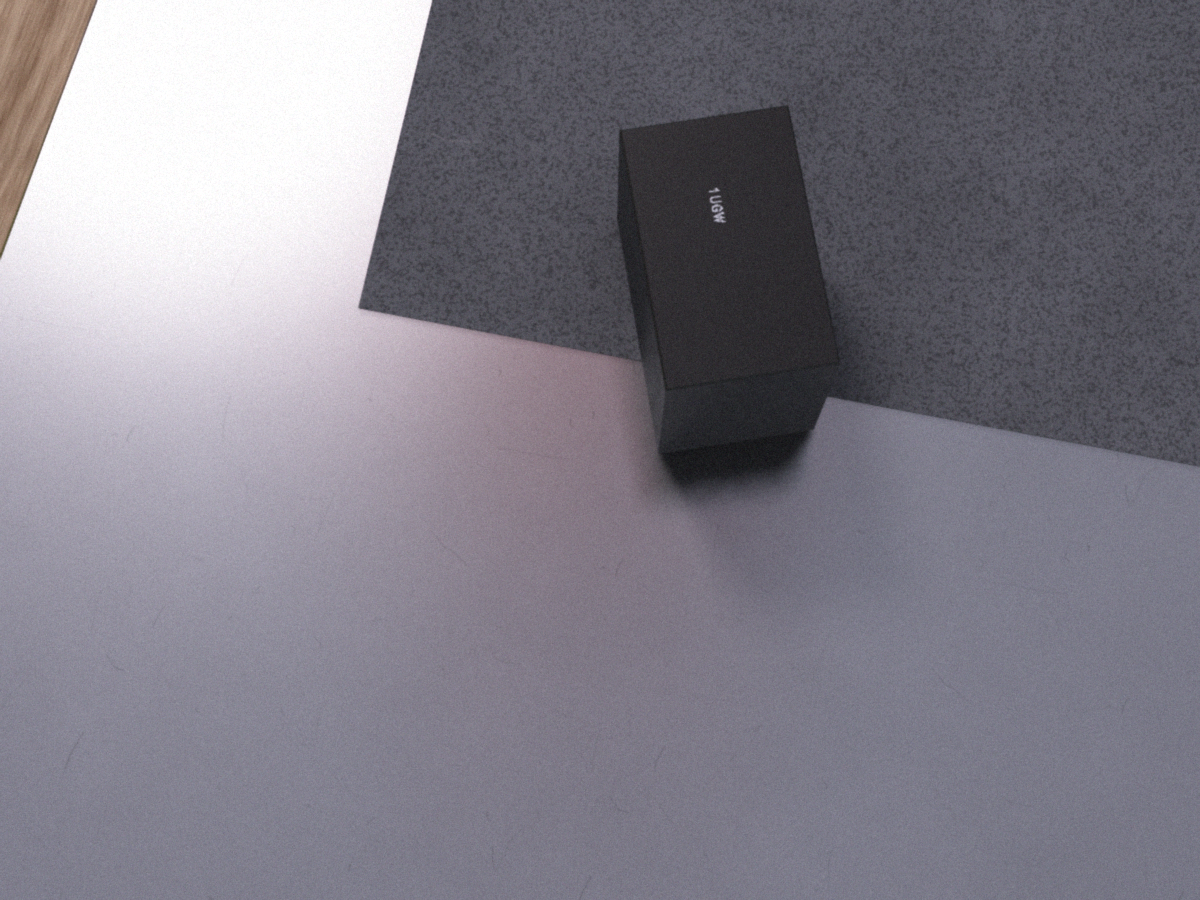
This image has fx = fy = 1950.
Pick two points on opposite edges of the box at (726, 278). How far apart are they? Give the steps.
True size ≈ 12.5 cm
Edge pixels: (698, 118), (754, 438)
Size in pixels = √((754 − 698)² + (438 − 118)²) = 325 px
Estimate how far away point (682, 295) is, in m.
0.670
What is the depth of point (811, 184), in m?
0.773
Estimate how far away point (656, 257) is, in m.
0.673
